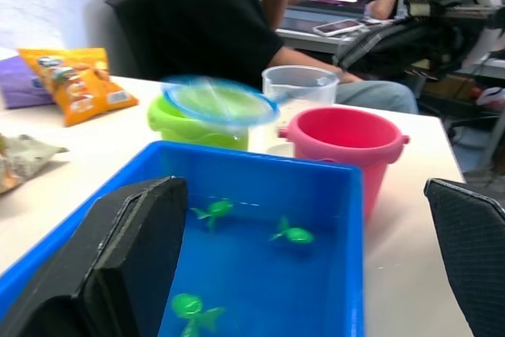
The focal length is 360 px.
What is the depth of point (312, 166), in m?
0.31
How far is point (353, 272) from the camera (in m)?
0.21
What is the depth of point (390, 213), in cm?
38.6
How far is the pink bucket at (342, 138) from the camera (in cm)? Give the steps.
Actual size: about 9.9 cm
Endpoints: (311, 110), (383, 175)
Size in the image = sqrt((383 - 311)^2 + (175 - 110)^2) = 97 px
Distance = focal length * actual size / size in the image = 360 * 9.9 / 97 = 36.7 cm
